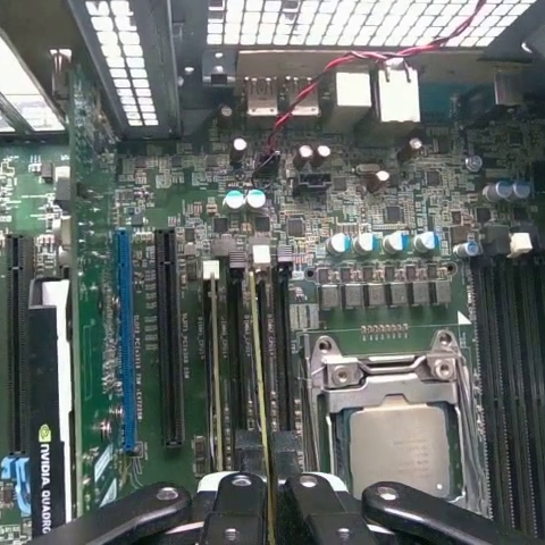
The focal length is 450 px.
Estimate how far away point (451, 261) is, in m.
0.208
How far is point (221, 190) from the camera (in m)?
0.202
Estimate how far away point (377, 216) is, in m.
0.206
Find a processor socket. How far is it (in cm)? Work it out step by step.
Pixel: (399, 436)
Endpoints: (310, 420), (472, 418)
Apparent size = √((472 - 310)² + (420 - 418)²) = 162 px
Real size ≈ 7.4 cm
Distance from the camera = focal length · real size / apparent size = 450 · 7.4 / 162 = 20.6 cm
